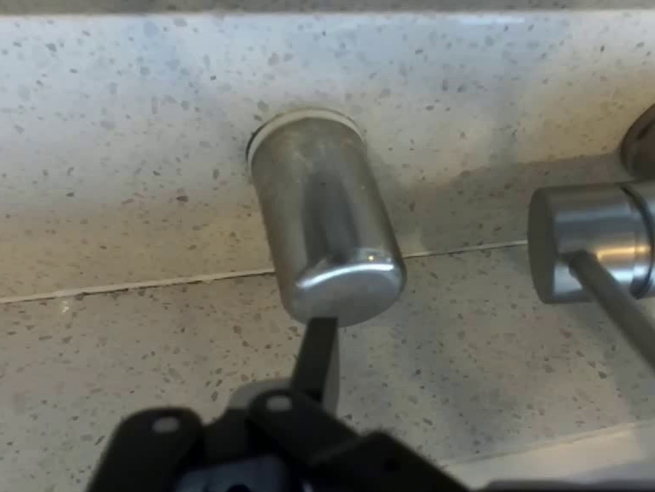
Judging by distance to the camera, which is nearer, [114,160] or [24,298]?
[114,160]

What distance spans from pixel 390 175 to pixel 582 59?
8.6cm

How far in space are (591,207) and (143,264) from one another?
182 mm

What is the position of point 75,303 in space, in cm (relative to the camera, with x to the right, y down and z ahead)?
(-10.6, 2.5, 27.7)

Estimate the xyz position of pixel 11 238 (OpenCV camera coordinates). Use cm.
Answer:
(-11.9, -0.2, 25.0)

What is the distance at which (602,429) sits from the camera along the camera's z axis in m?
0.25

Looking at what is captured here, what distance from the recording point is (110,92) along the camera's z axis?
209 mm

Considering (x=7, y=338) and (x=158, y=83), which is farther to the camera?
(x=7, y=338)

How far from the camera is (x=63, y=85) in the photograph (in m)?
0.20

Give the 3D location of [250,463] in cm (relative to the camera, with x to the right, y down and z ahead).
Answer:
(-1.4, 3.9, 11.2)

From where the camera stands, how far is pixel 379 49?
0.699 ft

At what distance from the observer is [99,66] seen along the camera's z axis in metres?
0.20

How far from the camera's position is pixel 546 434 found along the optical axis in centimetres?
24.9

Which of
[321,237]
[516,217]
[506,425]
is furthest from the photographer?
[516,217]

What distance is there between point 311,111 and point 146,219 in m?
0.08

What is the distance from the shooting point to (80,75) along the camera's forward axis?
20.3 centimetres

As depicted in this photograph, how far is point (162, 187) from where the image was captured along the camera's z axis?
0.24 metres

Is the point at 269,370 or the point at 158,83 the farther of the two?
the point at 269,370

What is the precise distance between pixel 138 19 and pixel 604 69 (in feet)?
0.55

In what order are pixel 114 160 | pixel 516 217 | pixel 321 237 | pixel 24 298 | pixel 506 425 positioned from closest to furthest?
pixel 321 237 < pixel 114 160 < pixel 506 425 < pixel 24 298 < pixel 516 217

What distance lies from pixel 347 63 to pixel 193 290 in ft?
0.41

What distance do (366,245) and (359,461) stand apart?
0.11 m

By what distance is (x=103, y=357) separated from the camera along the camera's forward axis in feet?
0.86
